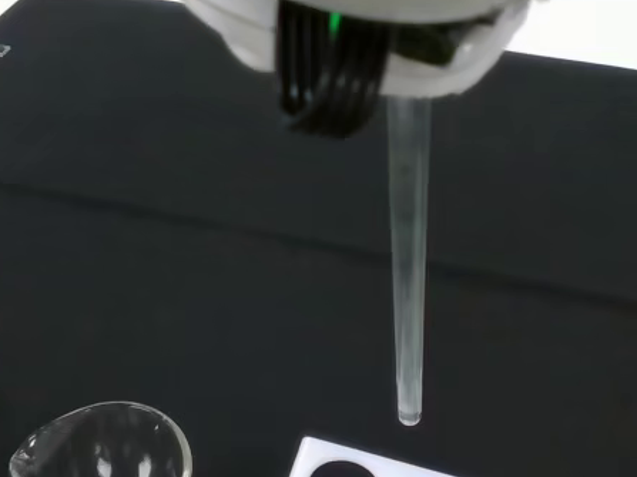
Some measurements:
Question: I'm trying to tell which is farther from the camera, the point at (184, 214) or the point at (592, 443).
Answer: the point at (184, 214)

Question: is the point at (388, 412) nearer to camera compared to the point at (258, 197)
Answer yes or no.
Answer: yes

Question: I need to know which is nearer the camera, the point at (96, 60) or the point at (257, 269).
Answer: the point at (257, 269)

Question: How far off is the point at (134, 188) from whoever took this picture?
Answer: roughly 64 cm

